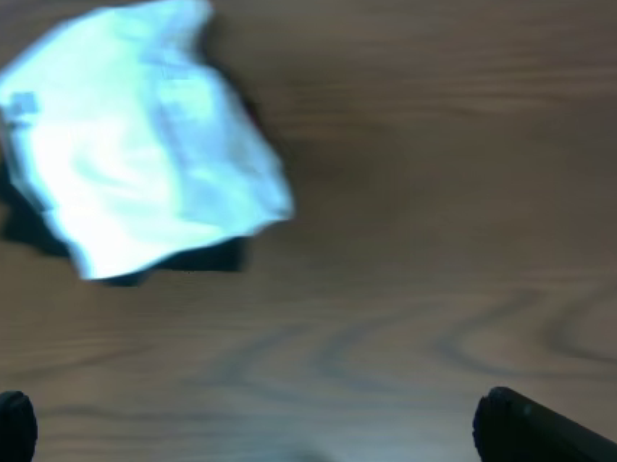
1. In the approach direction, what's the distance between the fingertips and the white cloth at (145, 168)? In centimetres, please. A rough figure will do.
Looks like 28 centimetres.
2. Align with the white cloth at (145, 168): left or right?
Left, judging by the image.
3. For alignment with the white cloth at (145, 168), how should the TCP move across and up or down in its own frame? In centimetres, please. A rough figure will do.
You'd move 8 centimetres to the left and 3 centimetres down.
